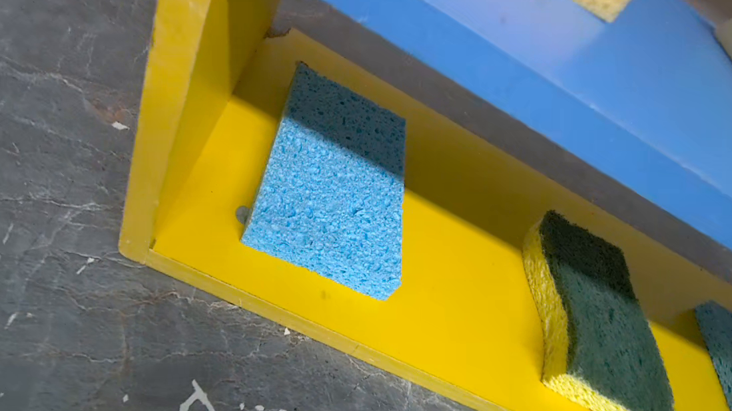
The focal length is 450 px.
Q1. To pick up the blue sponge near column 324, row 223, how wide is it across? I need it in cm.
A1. Around 7.5 cm.

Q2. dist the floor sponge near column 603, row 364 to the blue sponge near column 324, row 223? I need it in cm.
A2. Around 16.3 cm.

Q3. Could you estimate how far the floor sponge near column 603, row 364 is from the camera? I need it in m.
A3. Around 0.233 m.

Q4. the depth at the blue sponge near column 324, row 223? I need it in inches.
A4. Around 8.3 in.

